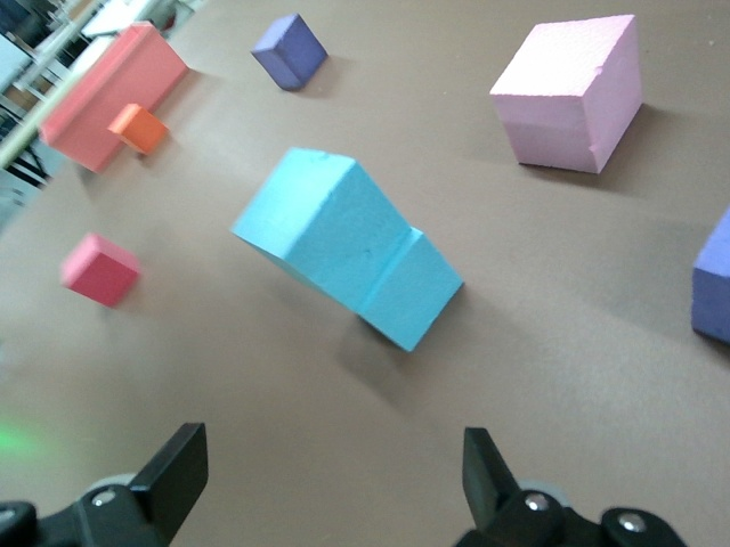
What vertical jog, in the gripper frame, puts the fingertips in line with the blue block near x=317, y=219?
Up by 8.0 cm

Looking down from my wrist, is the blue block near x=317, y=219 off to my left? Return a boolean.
True

